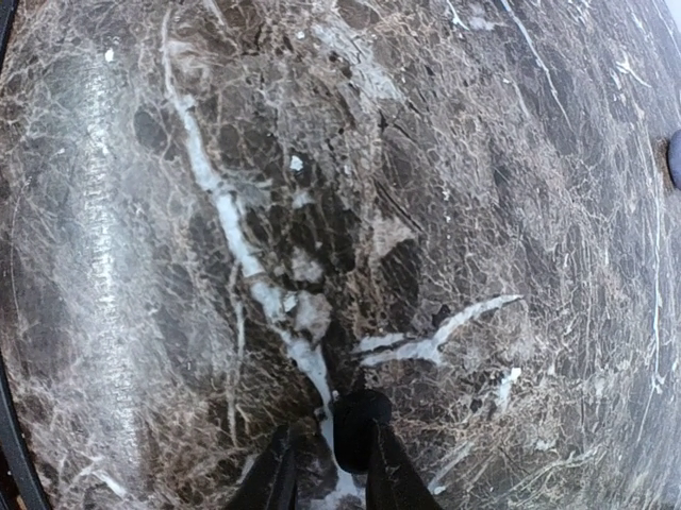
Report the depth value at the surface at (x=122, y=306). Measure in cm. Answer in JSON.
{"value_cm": 8.8}
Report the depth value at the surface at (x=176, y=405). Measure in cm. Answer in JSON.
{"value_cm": 9.1}
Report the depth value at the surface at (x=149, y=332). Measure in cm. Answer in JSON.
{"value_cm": 9.0}
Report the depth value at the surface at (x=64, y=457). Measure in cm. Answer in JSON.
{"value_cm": 7.8}
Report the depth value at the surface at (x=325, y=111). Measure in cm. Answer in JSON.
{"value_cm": 10.9}
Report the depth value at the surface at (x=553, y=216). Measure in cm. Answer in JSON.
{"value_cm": 14.0}
